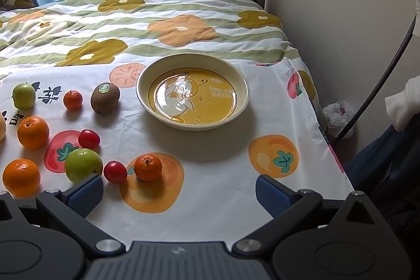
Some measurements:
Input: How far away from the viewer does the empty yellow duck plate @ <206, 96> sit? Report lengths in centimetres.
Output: Approx. 43.7cm
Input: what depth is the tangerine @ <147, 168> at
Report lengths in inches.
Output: Approx. 12.4in
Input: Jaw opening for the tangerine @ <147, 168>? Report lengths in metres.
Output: Approx. 0.041m
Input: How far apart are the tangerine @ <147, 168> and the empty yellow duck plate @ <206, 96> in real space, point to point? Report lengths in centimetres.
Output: Approx. 18.8cm
